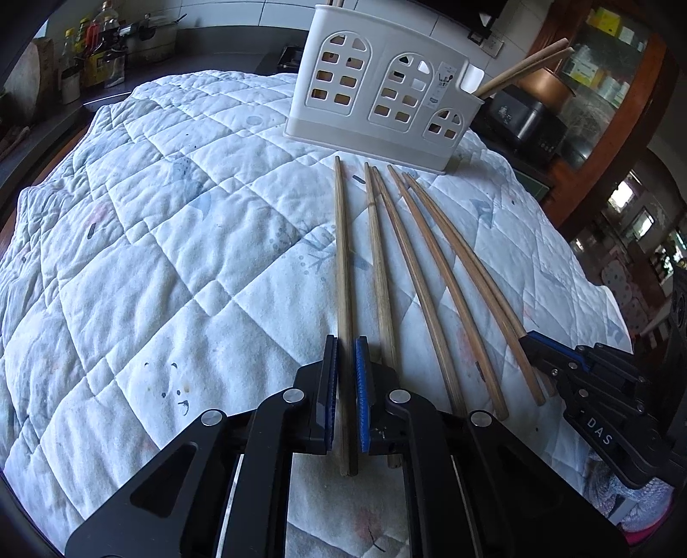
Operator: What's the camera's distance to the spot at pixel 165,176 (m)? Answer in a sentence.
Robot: The spot at pixel 165,176 is at a depth of 0.162 metres.
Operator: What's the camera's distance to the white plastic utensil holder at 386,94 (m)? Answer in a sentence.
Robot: The white plastic utensil holder at 386,94 is at a depth of 0.203 metres.
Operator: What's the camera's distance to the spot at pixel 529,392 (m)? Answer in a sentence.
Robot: The spot at pixel 529,392 is at a depth of 0.140 metres.
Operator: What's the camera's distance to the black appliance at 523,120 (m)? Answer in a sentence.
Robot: The black appliance at 523,120 is at a depth of 0.667 metres.
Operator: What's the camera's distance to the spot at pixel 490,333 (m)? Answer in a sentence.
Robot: The spot at pixel 490,333 is at a depth of 0.162 metres.
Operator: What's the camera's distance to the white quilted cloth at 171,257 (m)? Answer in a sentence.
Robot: The white quilted cloth at 171,257 is at a depth of 0.127 metres.
